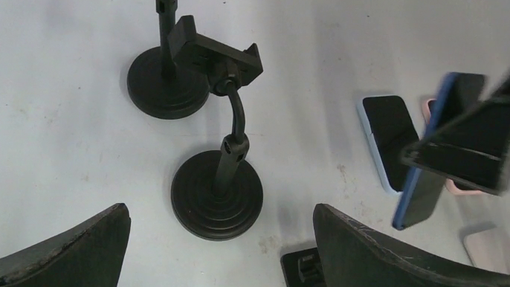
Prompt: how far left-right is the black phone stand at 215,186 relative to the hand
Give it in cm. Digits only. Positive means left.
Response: 0.6

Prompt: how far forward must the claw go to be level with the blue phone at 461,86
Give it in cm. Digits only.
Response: 12.9

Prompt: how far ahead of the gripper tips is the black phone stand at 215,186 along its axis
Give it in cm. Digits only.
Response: 12.8

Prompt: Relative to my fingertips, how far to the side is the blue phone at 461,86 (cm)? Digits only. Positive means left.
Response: -19.0

